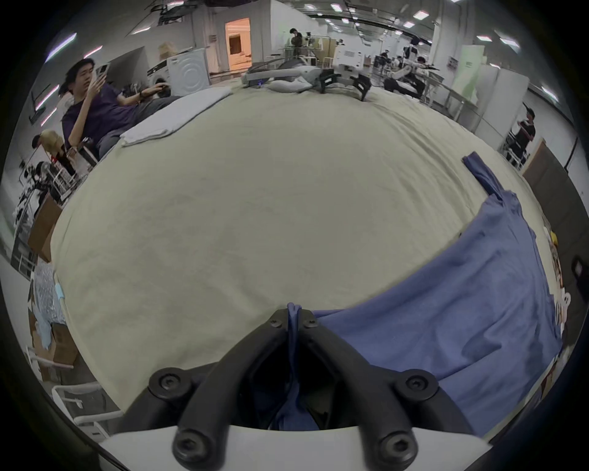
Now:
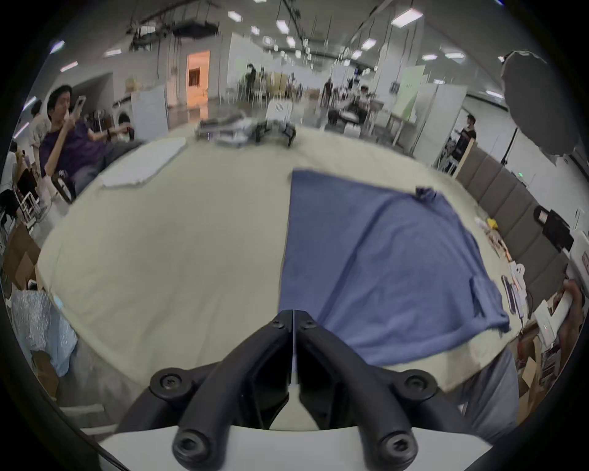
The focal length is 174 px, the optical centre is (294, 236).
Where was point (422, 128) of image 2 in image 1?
[483, 113]
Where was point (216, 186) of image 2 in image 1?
[273, 131]
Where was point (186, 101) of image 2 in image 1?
[228, 67]
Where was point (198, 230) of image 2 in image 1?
[243, 190]
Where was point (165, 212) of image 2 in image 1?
[194, 164]
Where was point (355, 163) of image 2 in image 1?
[438, 132]
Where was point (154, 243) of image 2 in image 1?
[172, 210]
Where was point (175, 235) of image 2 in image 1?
[205, 196]
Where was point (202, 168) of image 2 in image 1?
[251, 112]
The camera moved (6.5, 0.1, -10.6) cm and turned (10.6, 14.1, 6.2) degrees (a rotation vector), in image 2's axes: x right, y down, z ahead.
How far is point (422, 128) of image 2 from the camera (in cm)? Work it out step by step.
In image 1: (483, 113)
Lens distortion: too large to triangulate
Depth by eye ≈ 233.3 cm
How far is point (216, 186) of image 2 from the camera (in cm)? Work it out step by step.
In image 1: (273, 131)
Lens distortion: too large to triangulate
Depth by eye ≈ 34.7 cm
